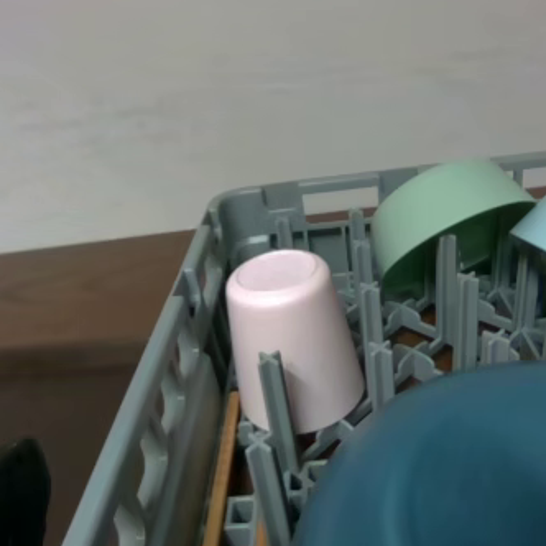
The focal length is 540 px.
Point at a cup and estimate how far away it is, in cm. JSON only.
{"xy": [282, 298], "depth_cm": 26.6}
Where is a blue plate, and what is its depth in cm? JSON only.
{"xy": [439, 504], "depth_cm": 15.6}
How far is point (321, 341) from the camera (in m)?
0.279
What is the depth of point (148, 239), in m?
0.618
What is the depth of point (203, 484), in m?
0.275
